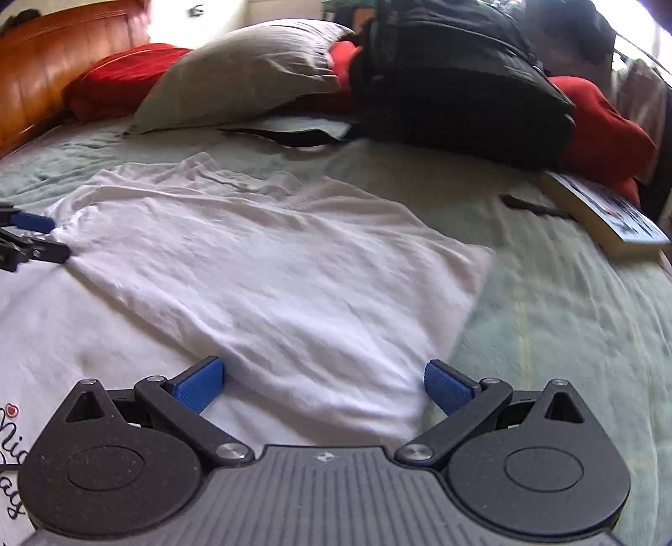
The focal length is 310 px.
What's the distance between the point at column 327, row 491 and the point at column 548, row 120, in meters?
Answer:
0.472
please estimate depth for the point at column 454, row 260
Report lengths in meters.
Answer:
0.207
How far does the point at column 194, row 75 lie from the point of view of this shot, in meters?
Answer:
0.466
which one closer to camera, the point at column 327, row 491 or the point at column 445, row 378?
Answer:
point at column 327, row 491
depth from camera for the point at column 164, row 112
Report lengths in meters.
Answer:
0.483
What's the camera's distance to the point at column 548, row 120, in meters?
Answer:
0.296
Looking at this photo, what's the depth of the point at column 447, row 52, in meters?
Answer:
0.296
